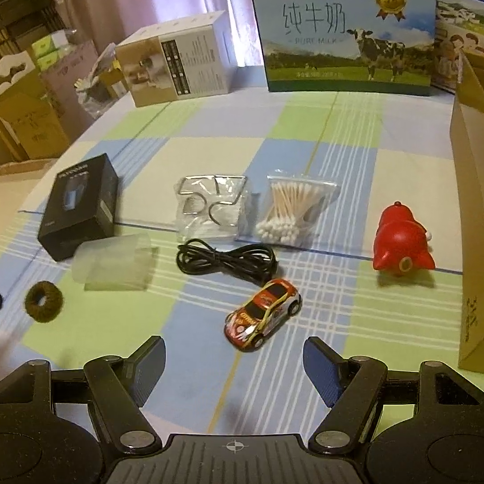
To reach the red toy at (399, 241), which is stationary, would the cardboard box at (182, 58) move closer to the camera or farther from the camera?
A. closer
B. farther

A. closer

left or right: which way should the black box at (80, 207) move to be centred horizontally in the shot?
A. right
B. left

A. right

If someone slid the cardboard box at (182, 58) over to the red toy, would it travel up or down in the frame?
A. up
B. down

B. down

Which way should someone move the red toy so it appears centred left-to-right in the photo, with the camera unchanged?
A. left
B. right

A. left

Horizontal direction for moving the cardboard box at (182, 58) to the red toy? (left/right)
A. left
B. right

B. right

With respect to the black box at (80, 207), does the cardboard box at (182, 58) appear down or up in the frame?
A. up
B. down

A. up

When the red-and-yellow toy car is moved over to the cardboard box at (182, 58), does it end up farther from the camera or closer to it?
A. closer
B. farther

B. farther

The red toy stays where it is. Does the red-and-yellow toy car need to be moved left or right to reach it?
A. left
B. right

B. right

